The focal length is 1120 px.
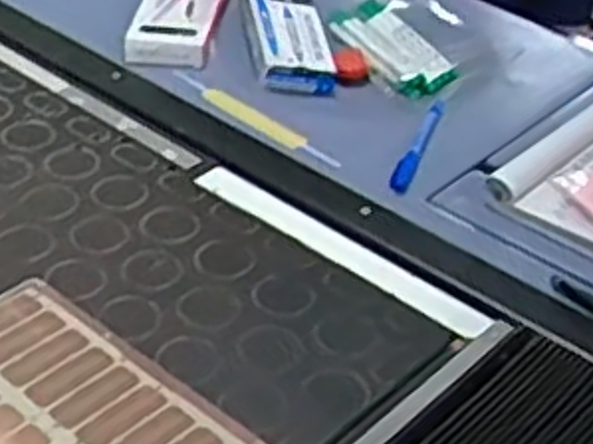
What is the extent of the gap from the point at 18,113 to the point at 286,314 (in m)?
0.332

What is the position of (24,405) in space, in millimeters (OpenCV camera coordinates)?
(-164, 111, 675)

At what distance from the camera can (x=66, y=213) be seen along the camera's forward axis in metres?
0.813

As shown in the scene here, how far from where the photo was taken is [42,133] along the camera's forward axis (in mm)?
919

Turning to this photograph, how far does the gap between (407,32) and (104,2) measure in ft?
0.980

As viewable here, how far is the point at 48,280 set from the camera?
756 millimetres

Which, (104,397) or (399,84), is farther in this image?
(399,84)

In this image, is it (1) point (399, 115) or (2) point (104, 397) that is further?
(1) point (399, 115)

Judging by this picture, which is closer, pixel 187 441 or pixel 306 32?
pixel 187 441

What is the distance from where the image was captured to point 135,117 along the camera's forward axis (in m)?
0.954

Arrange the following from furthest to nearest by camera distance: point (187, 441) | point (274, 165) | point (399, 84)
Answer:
point (399, 84), point (274, 165), point (187, 441)

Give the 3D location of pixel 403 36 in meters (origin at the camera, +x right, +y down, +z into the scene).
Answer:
(0.106, -0.183, 1.108)

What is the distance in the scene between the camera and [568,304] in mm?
771

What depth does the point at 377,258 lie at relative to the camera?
801mm

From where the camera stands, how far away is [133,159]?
89.5cm

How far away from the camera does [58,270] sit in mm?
767

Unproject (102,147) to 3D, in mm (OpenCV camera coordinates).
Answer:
(-158, -60, 906)

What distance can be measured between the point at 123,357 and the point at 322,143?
0.960ft

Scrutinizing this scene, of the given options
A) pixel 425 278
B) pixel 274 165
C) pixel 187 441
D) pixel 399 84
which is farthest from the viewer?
pixel 399 84

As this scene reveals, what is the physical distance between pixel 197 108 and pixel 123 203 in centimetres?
15.4

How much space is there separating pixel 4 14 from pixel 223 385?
55.8cm

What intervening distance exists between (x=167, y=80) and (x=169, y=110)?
41 millimetres

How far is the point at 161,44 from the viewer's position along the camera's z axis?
101.4 centimetres
